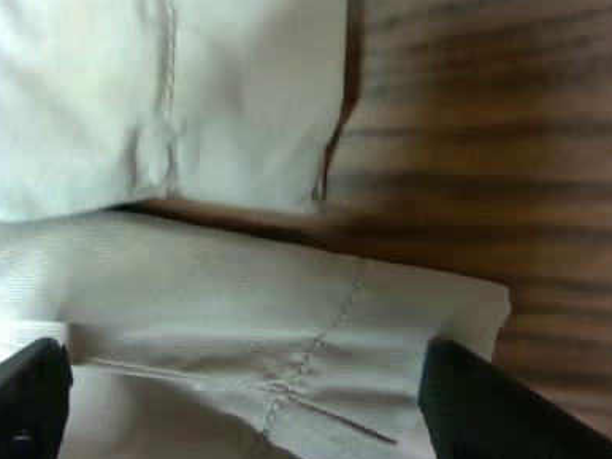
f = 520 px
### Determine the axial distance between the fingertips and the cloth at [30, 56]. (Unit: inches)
1.2 inches

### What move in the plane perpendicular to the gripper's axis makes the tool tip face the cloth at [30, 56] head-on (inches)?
left 1.7 inches; up 2.0 inches

